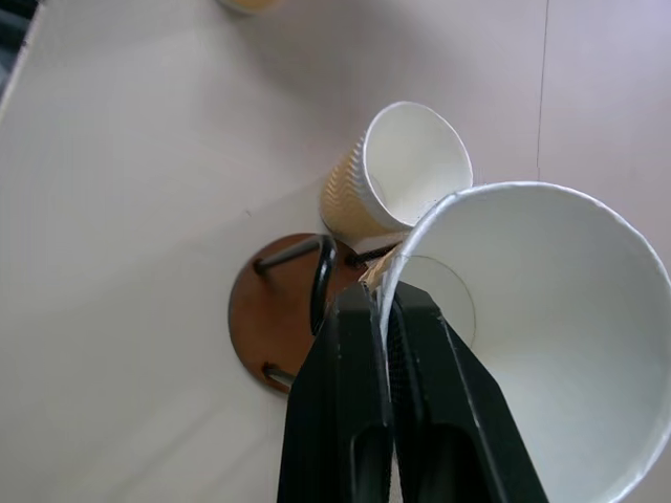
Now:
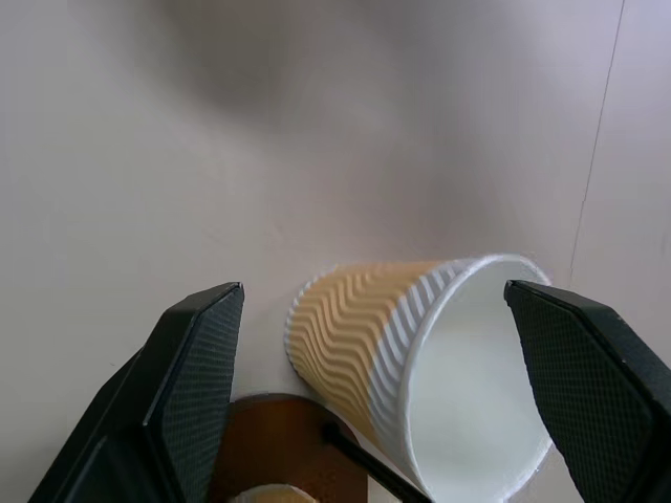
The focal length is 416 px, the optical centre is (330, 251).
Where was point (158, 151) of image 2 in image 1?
[236, 103]
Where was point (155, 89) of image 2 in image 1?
[232, 71]
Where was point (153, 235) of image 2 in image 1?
[236, 147]
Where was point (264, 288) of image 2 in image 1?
[301, 181]
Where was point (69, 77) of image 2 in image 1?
[191, 67]
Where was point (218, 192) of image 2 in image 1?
[270, 125]
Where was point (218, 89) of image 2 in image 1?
[265, 70]
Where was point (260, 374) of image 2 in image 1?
[303, 233]
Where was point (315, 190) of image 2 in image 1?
[328, 125]
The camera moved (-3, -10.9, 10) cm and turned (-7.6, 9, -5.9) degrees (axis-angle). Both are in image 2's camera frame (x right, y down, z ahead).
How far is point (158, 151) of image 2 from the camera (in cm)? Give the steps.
In image 1: (236, 103)
Lens distortion: small
Without the rotation = (236, 103) rotated by (7.6, -9, 5.9) degrees = (177, 14)
Shift in y = 14 − 151 = -137 px
Pixels from centre = 14 − 251 = -237 px
Depth = (focal length × move down − pixels from centre × move ahead) / shift = (416 × (-10.9) − (-237) × 10) / (-137) = (-4534.4 − (-2370)) / (-137) = -2164.4 / (-137) = 15.8 cm
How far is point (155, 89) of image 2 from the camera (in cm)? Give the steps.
In image 1: (232, 71)
Lens distortion: small
Without the rotation = (232, 71) rotated by (7.6, -9, 5.9) degrees = (174, -25)
Shift in y = -25 − 89 = -114 px
Pixels from centre = -25 − 251 = -276 px
Depth = (focal length × move down − pixels from centre × move ahead) / shift = (416 × (-10.9) − (-276) × 10) / (-114) = (-4534.4 − (-2760)) / (-114) = -1774.4 / (-114) = 15.6 cm
